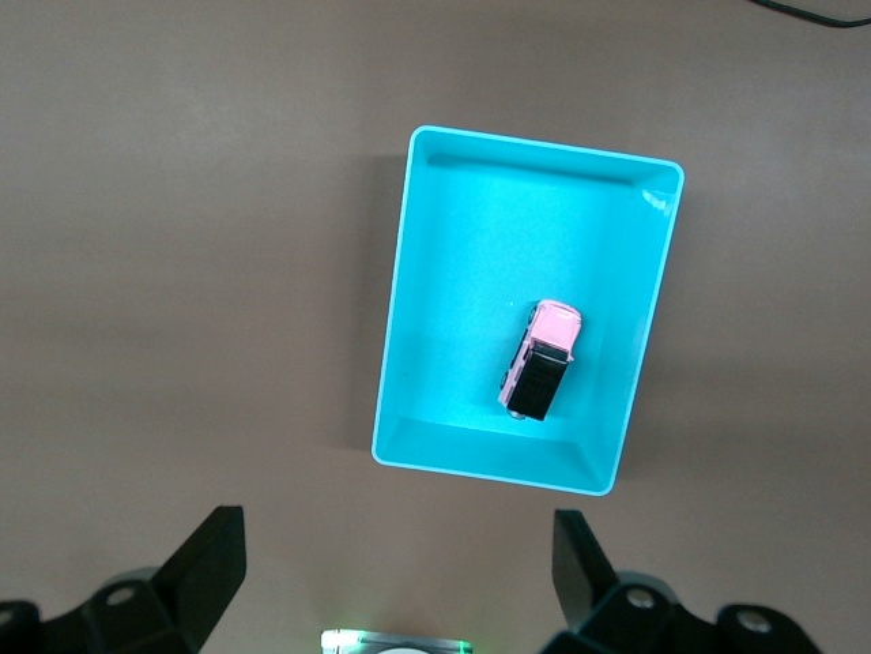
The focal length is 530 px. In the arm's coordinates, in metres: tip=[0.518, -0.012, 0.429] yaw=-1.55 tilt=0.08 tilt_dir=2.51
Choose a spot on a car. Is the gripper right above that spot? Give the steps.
Car: at (542, 357)
Where the gripper would land: (444, 312)
Offset right in the picture ≈ 0.101 m
Offset up in the picture ≈ -0.040 m
Picture right, in the arm's axes = (cos(yaw), sin(yaw)) = (cos(-1.55), sin(-1.55)) = (0.021, -1.000)
Picture up, in the arm's axes = (-sin(yaw), cos(yaw)) = (1.000, 0.021)
Move = offset right × picture right + offset up × picture up = 0.101 × (0.021, -1.000) + (-0.040) × (1.000, 0.021) = (-0.038, -0.102) m
Goal = tip + move = (0.518, -0.012) + (-0.038, -0.102) = (0.480, -0.114) m
Distance to move = √((-0.038)² + (-0.102)²) = 0.109 m
Lined up (within 0.02 m)? 0.109 ≥ 0.02, so no
